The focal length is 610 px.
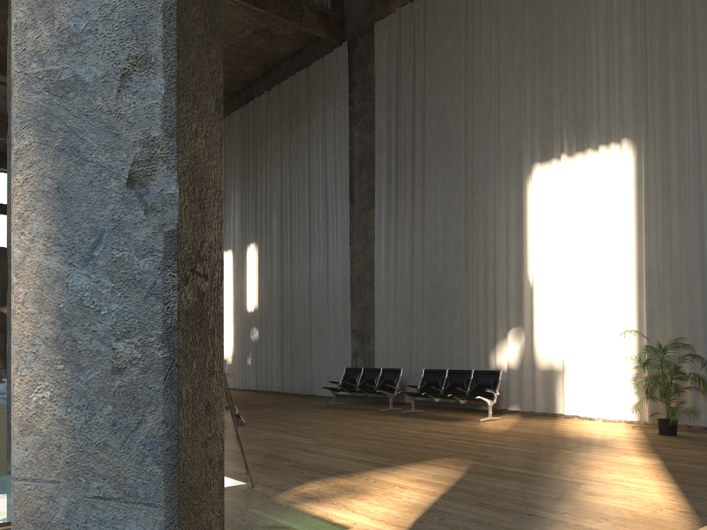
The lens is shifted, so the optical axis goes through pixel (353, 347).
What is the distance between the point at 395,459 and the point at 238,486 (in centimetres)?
390

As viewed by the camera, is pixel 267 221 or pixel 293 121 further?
pixel 267 221

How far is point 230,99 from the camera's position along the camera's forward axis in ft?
63.7

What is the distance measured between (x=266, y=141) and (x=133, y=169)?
17385 mm

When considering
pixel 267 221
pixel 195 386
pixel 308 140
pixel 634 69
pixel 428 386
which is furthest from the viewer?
pixel 267 221

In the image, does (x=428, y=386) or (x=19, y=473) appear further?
(x=428, y=386)

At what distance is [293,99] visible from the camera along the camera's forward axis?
53.7ft

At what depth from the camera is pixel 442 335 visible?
1224cm

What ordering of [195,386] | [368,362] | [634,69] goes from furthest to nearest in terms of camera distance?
1. [368,362]
2. [634,69]
3. [195,386]

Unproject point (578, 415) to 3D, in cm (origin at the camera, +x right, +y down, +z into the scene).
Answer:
(372, 113, 1003)

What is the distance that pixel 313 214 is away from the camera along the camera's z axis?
51.4 ft

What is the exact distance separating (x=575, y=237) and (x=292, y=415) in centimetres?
580

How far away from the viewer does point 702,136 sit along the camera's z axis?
860 centimetres

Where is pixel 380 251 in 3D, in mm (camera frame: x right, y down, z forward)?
(616, -2157, 13701)

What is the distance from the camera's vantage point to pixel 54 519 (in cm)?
112

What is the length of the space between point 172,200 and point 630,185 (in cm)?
968

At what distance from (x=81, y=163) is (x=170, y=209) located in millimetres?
184

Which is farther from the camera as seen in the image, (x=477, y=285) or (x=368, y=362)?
(x=368, y=362)

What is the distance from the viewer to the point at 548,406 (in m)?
10.4

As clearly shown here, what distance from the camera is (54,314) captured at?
1127 mm

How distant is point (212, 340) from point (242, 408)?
452 inches

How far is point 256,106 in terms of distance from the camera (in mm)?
17801

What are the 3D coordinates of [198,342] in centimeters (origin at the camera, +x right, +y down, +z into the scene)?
(-32, -1, 124)
